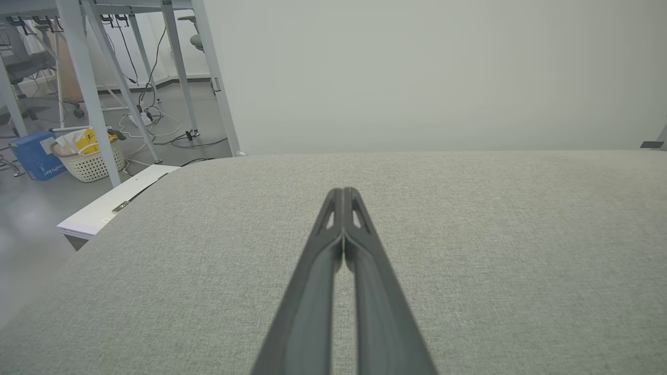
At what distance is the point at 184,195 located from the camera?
381 millimetres

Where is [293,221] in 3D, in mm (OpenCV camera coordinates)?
(-49, 54, 309)

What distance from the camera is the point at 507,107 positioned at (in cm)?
61.9

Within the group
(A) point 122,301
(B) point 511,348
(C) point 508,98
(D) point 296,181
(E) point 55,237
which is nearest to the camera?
(B) point 511,348

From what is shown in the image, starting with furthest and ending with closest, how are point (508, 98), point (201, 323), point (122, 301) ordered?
point (508, 98)
point (122, 301)
point (201, 323)

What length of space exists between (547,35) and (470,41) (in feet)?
0.537

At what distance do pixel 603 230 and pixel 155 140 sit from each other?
1.957 metres

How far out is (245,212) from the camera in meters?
0.330

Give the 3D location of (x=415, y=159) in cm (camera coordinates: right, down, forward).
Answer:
(14.3, -3.2, 44.5)

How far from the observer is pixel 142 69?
7.897ft

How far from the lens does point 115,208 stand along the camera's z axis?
68.7 cm

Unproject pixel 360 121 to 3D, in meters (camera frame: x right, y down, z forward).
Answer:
(0.070, -0.150, 0.675)

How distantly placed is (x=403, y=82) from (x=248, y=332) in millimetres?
589

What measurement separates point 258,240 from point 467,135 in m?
0.610

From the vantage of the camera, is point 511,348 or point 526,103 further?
point 526,103

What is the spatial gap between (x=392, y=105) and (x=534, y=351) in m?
0.559

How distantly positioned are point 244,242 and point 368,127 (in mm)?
489

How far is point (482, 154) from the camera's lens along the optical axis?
1.462 feet

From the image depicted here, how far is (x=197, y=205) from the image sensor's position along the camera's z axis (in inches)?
13.94

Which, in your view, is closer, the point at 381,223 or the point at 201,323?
the point at 201,323

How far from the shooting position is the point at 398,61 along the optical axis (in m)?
0.586

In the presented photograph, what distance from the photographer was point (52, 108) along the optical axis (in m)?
1.904

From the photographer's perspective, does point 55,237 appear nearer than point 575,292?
No
